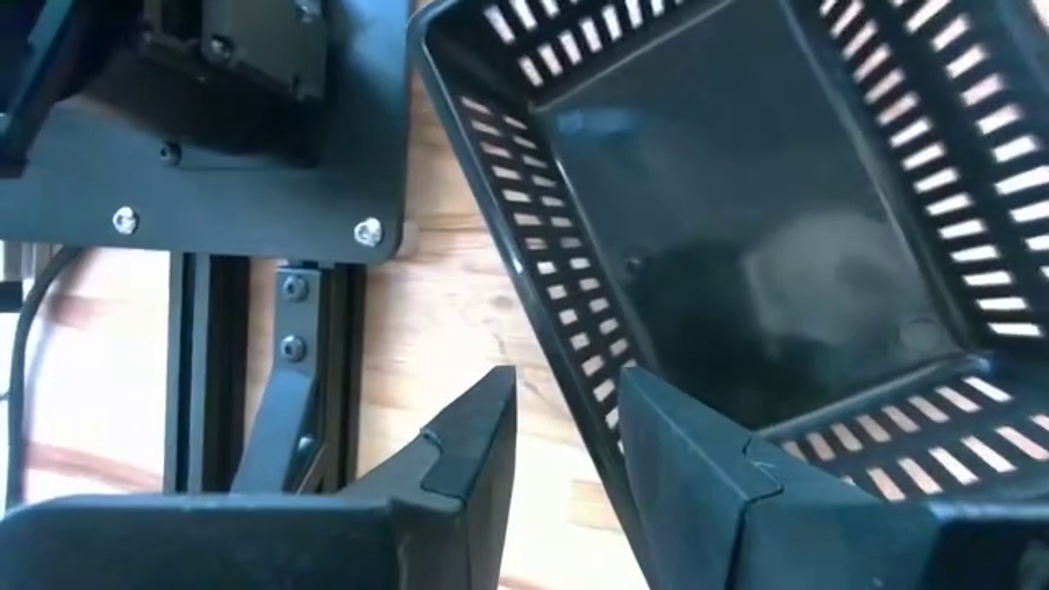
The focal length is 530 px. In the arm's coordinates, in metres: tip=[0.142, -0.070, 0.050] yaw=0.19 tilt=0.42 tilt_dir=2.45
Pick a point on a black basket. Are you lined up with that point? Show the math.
Black basket: pixel (756, 164)
Going straight down, the gripper lands at: (592, 377)
Error right in the image ≈ 0.043 m
Error up in the image ≈ 0.058 m
Image right, in the arm's axes = (cos(yaw), sin(yaw)) = (cos(0.19), sin(0.19)) = (0.982, 0.189)
Image up, in the arm's axes = (-sin(yaw), cos(yaw)) = (-0.189, 0.982)
Move = error right × image right + error up × image up = 0.043 × (0.982, 0.189) + 0.058 × (-0.189, 0.982) = (0.031, 0.065) m
Goal = tip + move = (0.142, -0.070) + (0.031, 0.065) = (0.173, -0.005) m
Length of the move = √(0.031² + 0.065²) = 0.072 m
Lined up (within 0.02 m)? 0.072 ≥ 0.02, so no
